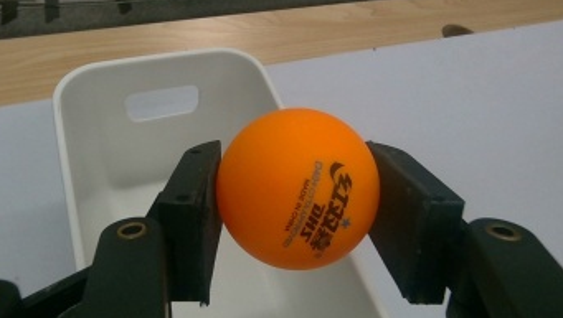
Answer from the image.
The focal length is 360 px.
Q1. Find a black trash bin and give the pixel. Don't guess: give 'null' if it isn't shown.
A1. null

Q2. From this vantage point, how far off is the surface at (261, 267)? Round it.
A2. approximately 23 cm

Q3. what's the real distance the surface at (198, 308) to the surface at (494, 170)
Round it.
A3. approximately 26 cm

Q4. Where in the image do you see a white bin, and how far from the camera (in cm)? Don't guess: give 'null' if it isn't shown.
A4. (93, 102), 17 cm

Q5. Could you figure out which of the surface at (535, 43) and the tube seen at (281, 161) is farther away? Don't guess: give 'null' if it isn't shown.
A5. null

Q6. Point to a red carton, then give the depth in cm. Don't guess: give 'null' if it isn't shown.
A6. null

